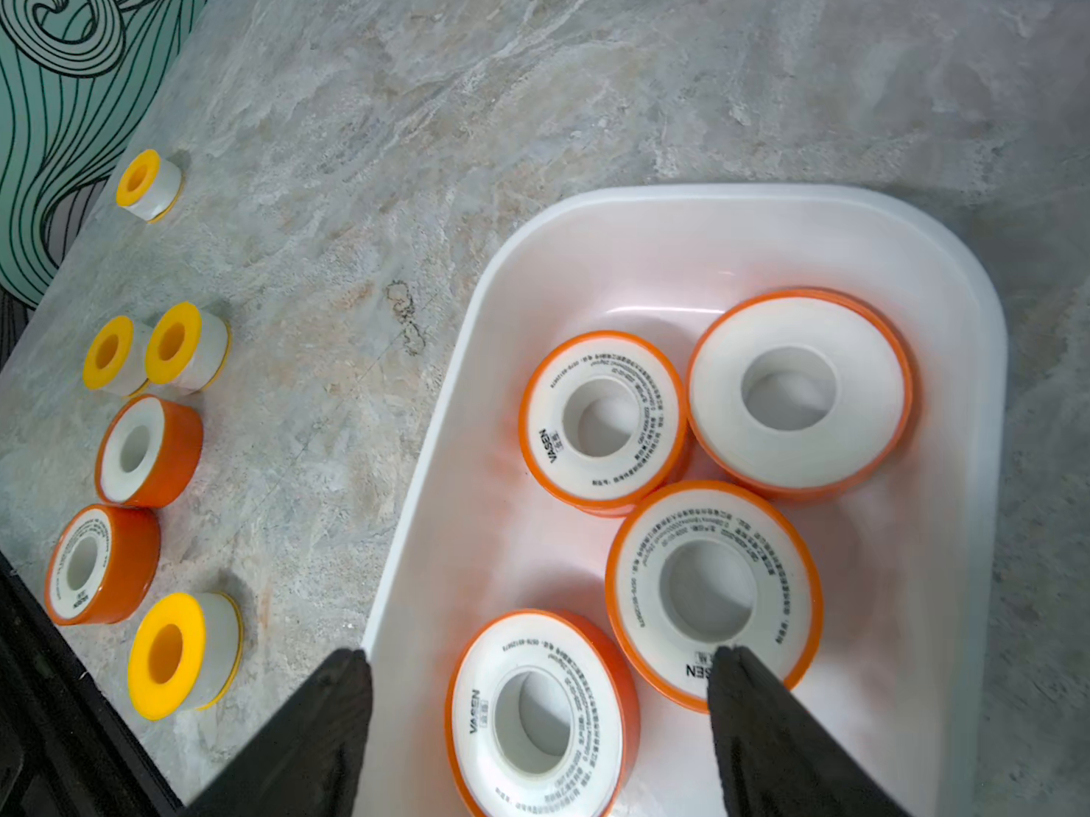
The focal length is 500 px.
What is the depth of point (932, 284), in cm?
14.2
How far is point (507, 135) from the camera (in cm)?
31.0
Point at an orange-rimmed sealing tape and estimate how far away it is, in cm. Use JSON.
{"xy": [147, 457], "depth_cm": 33.0}
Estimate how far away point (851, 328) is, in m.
0.17
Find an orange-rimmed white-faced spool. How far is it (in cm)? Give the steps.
Location: (712, 573)
Edge pixels: (611, 620), (813, 563)
Span in the image = sqrt((813 - 611)^2 + (620 - 563)^2) = 210 px
Physical span: about 6.8 cm
Distance = focal length * physical span / span in the image = 500 * 6.8 / 210 = 16.2 cm
